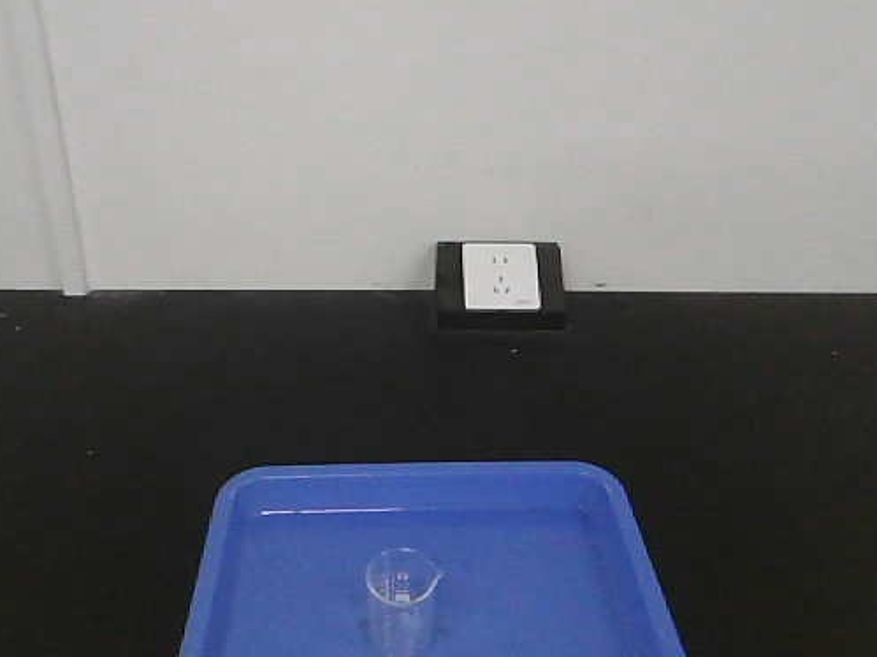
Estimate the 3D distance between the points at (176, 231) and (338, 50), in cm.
29.5
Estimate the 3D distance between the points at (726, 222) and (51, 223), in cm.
80.4
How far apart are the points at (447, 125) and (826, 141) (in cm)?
43.3
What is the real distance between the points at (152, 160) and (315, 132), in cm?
19.0
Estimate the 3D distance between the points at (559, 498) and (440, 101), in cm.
44.8
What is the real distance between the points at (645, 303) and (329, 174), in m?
0.410
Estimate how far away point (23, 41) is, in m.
0.934
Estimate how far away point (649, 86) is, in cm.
95.3
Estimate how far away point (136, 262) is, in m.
1.049
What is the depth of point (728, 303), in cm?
105.9
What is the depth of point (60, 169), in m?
0.992
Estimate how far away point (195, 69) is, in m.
0.944
